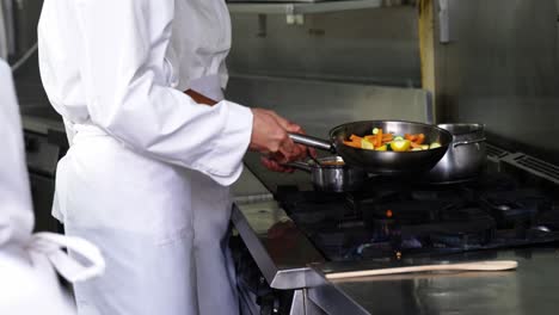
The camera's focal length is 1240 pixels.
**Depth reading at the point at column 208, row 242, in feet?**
10.6

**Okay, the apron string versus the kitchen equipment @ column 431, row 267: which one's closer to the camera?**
apron string

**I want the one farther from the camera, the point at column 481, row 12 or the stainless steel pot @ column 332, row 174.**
point at column 481, row 12

